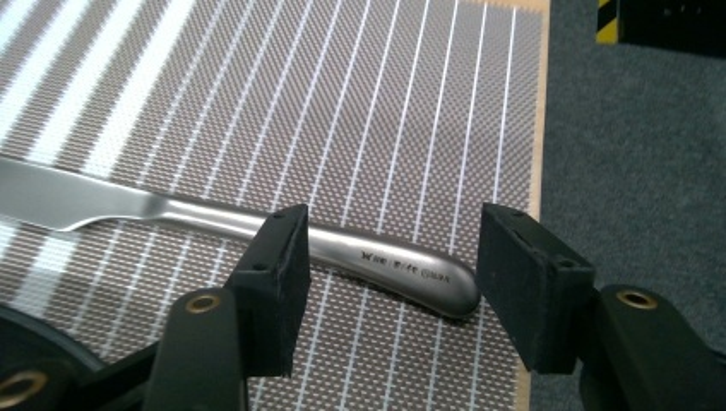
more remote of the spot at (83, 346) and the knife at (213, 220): the knife at (213, 220)
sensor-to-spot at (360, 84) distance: 151mm
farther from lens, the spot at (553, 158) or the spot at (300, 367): the spot at (553, 158)
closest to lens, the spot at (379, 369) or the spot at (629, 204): the spot at (379, 369)
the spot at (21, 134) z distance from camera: 142mm
